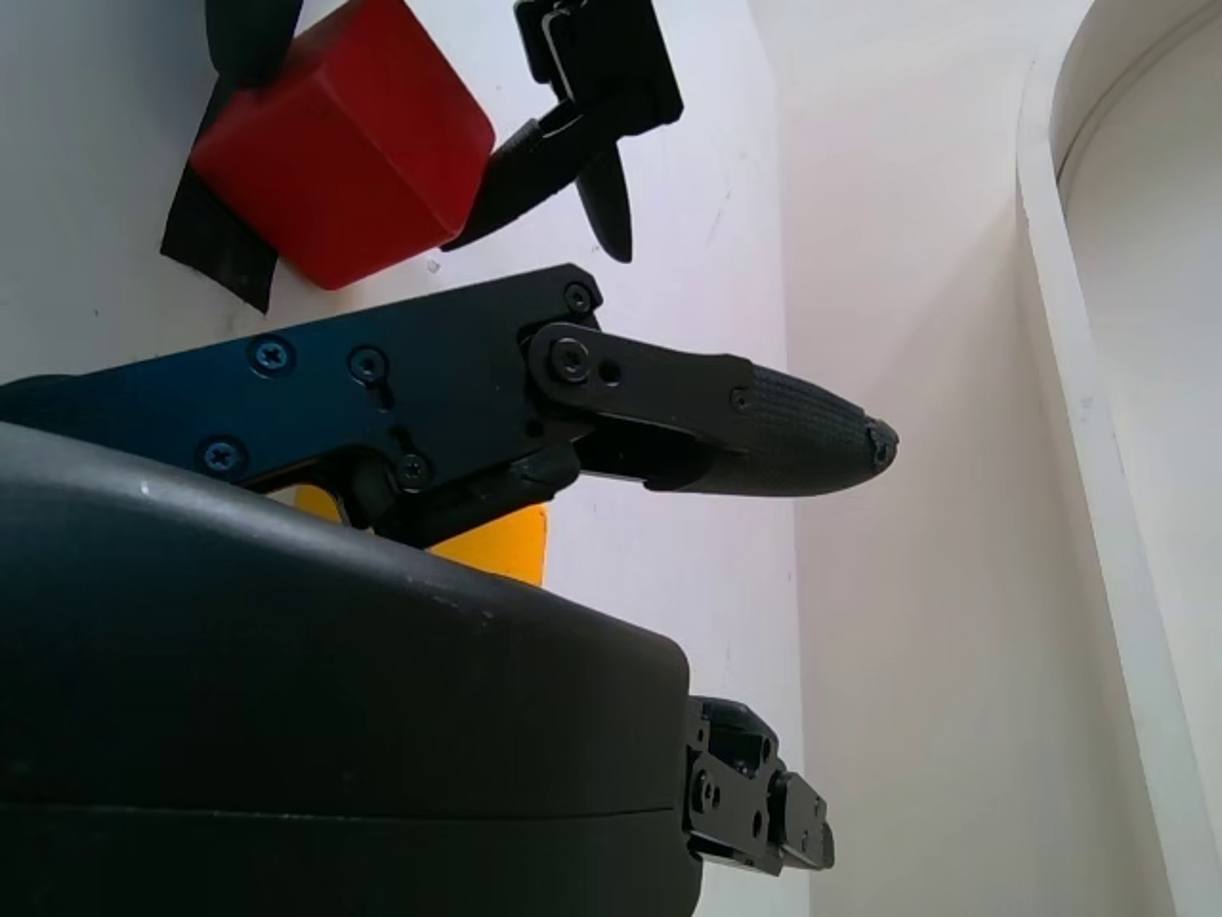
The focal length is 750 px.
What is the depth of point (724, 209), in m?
0.564
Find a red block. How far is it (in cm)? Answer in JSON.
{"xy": [354, 161], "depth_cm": 16.7}
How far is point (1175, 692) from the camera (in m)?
0.367
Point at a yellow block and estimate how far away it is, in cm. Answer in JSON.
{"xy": [510, 545], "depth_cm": 18.0}
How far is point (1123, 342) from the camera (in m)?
0.568
